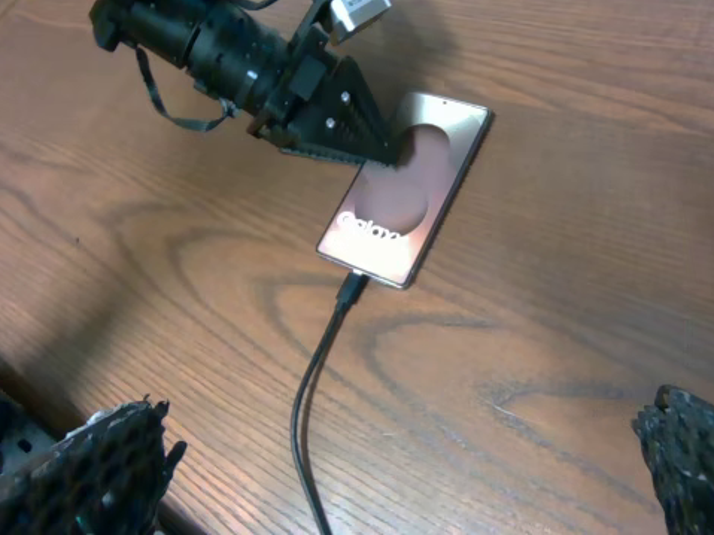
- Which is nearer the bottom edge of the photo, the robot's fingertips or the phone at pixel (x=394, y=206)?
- The robot's fingertips are closer to the bottom edge than the phone at pixel (x=394, y=206).
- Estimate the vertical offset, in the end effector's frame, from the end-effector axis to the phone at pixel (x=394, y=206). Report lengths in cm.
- Move the gripper 4.2 cm down.
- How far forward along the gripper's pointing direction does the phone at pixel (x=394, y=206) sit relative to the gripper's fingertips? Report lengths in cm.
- The phone at pixel (x=394, y=206): 28.2 cm.
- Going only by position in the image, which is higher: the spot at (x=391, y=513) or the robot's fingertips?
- The robot's fingertips are higher in the image.
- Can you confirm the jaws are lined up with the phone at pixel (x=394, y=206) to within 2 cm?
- nope
